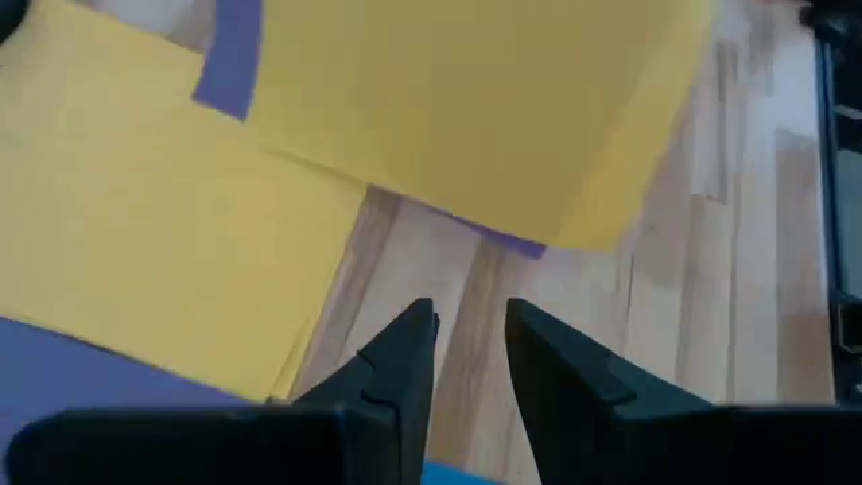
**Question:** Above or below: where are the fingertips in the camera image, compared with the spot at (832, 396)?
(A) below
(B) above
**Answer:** (B)

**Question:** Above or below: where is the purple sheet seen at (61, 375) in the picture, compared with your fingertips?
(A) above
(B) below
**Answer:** (B)

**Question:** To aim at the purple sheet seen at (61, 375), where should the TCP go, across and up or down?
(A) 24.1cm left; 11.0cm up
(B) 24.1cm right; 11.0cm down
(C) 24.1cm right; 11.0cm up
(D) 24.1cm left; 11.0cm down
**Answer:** (D)

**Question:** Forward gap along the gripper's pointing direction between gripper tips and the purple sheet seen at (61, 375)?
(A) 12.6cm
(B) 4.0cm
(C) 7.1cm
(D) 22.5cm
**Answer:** (A)

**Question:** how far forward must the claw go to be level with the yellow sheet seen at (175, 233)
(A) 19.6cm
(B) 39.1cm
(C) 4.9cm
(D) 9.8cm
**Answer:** (A)

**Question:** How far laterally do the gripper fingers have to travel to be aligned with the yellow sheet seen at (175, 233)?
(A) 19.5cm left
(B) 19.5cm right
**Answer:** (A)

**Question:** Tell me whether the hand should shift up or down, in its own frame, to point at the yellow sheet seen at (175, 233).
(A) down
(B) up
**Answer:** (A)

